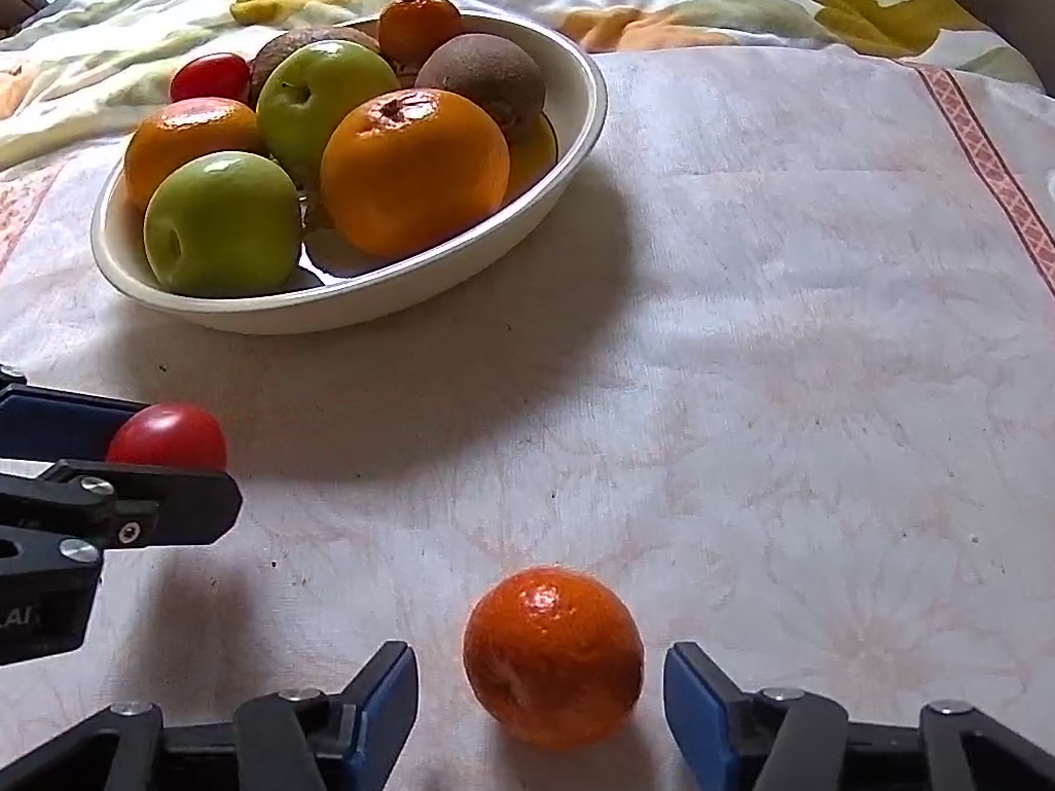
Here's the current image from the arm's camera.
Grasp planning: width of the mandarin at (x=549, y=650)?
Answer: The estimated width of the mandarin at (x=549, y=650) is 0.035 m.
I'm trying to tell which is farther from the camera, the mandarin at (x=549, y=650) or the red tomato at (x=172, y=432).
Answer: When the mandarin at (x=549, y=650) and the red tomato at (x=172, y=432) are compared by camera distance, the farther is the red tomato.
